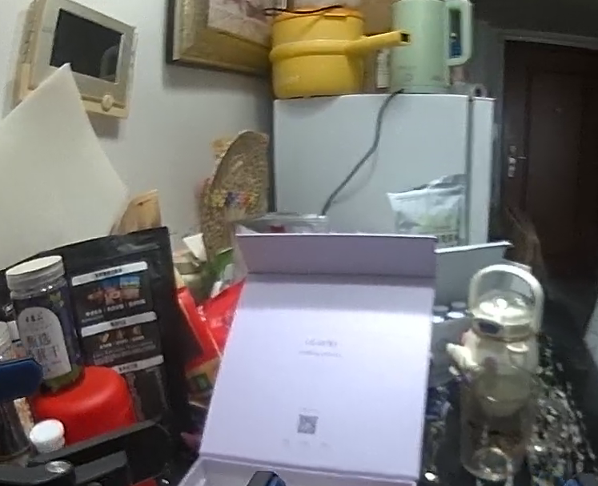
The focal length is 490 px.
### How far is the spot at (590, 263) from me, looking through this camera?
352.9 centimeters

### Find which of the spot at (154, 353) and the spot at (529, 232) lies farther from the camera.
the spot at (529, 232)

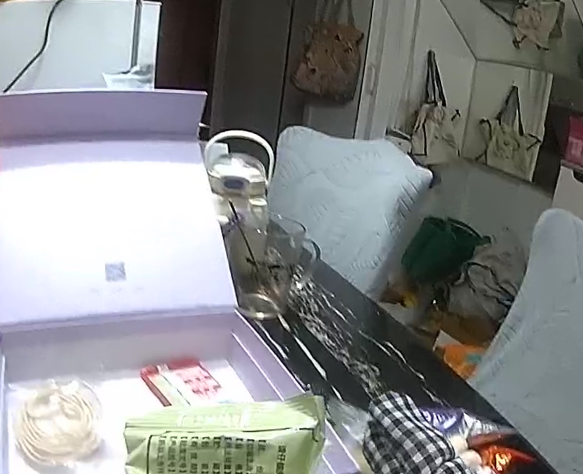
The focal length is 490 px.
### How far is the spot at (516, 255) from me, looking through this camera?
211.7 centimeters

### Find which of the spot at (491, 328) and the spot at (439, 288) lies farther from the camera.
the spot at (439, 288)

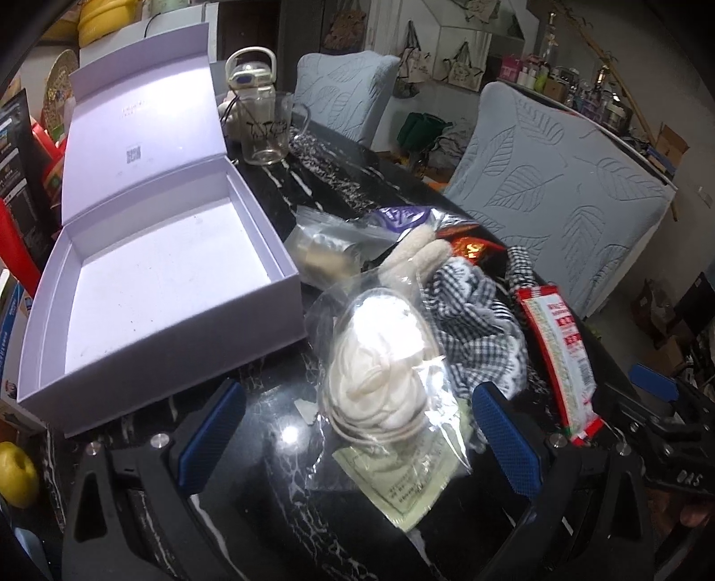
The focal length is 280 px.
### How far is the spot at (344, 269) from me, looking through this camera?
19.3 centimeters

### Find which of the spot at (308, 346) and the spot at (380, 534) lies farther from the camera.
the spot at (308, 346)

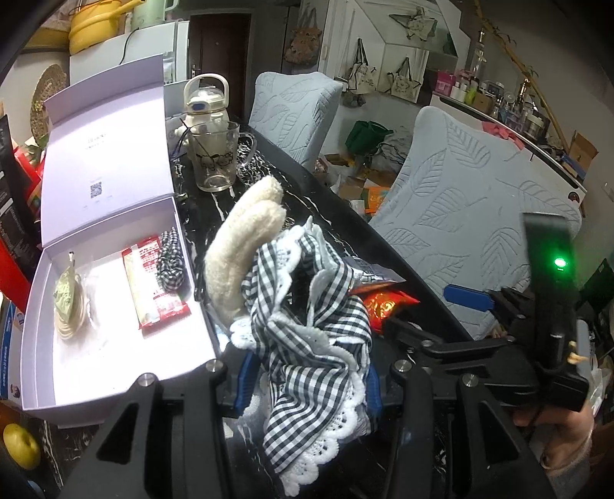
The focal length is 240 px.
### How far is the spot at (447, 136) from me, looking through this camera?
41.1 centimeters

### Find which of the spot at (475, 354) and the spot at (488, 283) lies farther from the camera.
the spot at (488, 283)

